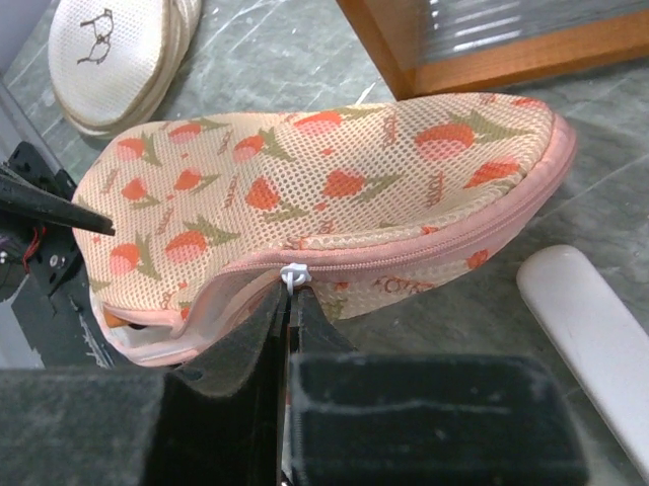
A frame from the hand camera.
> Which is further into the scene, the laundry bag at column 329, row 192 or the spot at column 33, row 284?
The spot at column 33, row 284.
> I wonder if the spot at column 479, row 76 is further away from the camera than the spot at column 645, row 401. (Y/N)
Y.
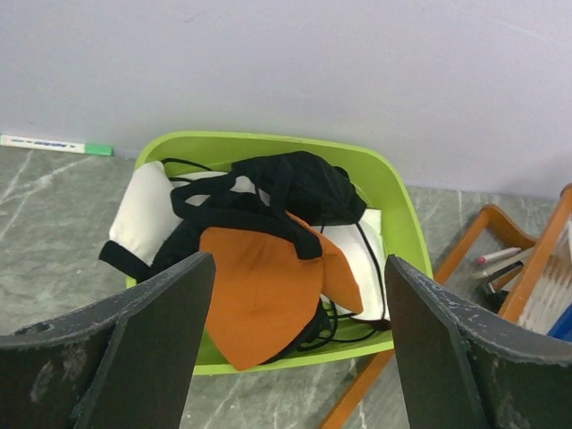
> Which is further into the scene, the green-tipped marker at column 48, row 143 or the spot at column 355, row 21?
The green-tipped marker at column 48, row 143.
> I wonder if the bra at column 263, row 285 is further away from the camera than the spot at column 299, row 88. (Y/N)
N.
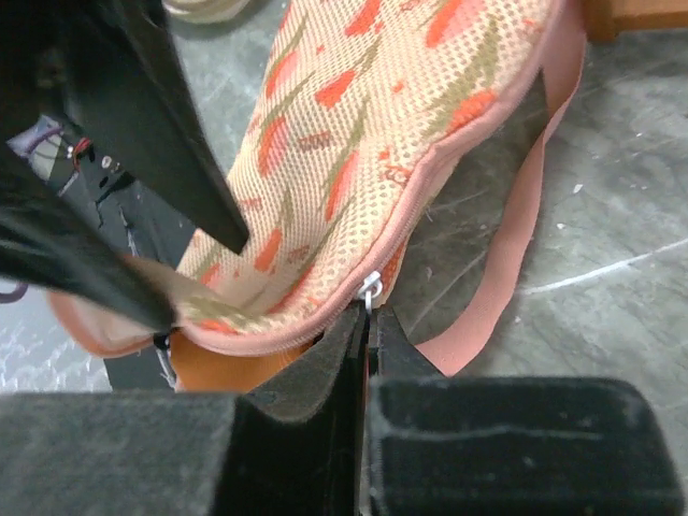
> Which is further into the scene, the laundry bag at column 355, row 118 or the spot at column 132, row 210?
The spot at column 132, row 210.
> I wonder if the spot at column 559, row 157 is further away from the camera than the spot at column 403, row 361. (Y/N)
Y.
